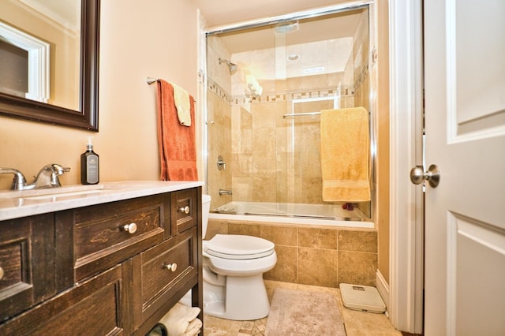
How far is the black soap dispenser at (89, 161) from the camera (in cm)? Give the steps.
Edges: (89, 137), (89, 184)
Physical span ≈ 19.8 cm
Span in pixels = 184 - 137 = 47 px
Focal length ≈ 210 px
Depth = focal length × physical span / span in pixels = 210 × 19.8 / 47 = 88.5 cm
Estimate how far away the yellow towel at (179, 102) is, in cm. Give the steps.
Edges: (178, 86), (187, 126)
Physical span ≈ 27.7 cm
Span in pixels = √((187 - 178)² + (126 - 86)²) = 41 px
Depth = focal length × physical span / span in pixels = 210 × 27.7 / 41 = 141.9 cm
